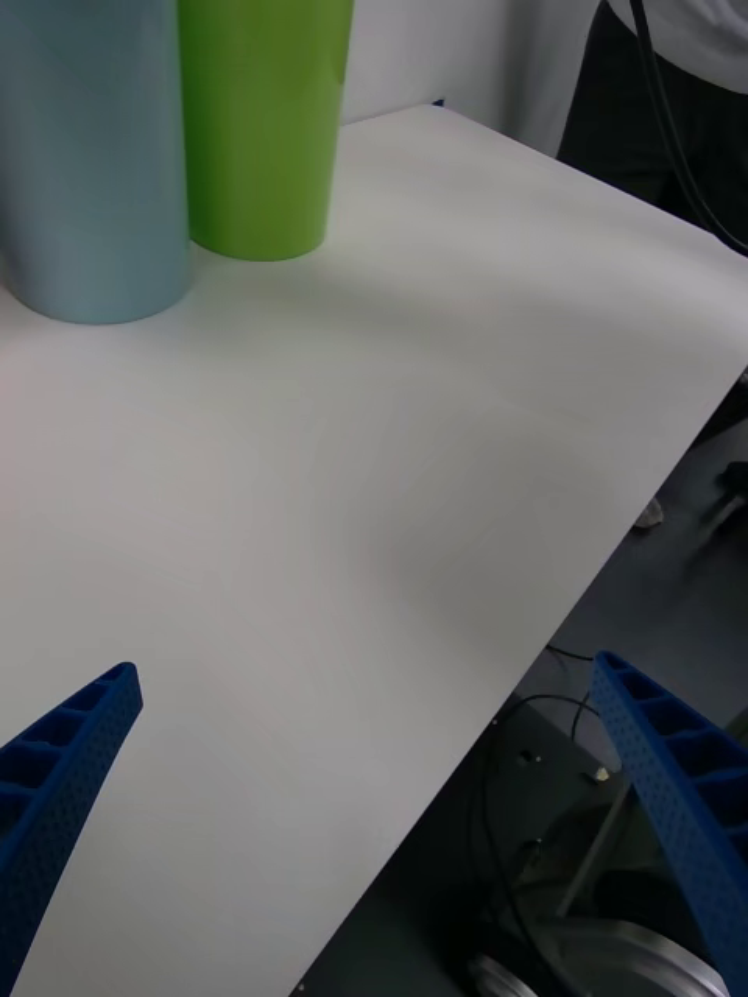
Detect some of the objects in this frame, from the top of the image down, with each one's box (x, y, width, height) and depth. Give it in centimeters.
1. light blue cup: [0, 0, 189, 324]; 43.3 cm
2. green cup: [179, 0, 175, 260]; 46.7 cm

